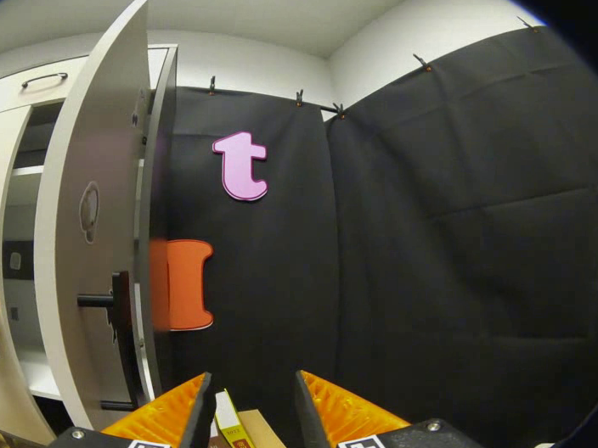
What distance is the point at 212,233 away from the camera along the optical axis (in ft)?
1.95

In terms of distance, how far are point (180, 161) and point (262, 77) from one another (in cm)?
87.6

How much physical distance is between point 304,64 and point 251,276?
1353 mm

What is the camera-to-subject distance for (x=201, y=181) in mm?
599

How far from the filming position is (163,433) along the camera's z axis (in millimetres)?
63

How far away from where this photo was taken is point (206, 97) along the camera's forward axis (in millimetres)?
642

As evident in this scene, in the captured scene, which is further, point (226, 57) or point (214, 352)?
point (226, 57)

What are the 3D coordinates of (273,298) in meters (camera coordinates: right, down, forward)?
(-0.059, 0.201, 0.625)

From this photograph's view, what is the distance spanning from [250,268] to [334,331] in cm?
30.5

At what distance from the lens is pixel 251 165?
65.4cm

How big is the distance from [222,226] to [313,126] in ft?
1.41

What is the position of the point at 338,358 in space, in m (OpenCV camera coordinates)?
(0.127, 0.421, 0.675)

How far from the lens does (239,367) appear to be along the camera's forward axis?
562 millimetres

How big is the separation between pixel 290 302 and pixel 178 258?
0.29 m

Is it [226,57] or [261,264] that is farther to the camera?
[226,57]

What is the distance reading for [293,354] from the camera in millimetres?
621

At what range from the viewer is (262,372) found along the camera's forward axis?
58.2 cm

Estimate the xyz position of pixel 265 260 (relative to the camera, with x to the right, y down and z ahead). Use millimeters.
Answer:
(-78, 99, 632)

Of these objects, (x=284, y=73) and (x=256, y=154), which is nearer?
(x=256, y=154)

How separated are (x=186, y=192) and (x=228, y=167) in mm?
121

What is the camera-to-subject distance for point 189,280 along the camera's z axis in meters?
0.55
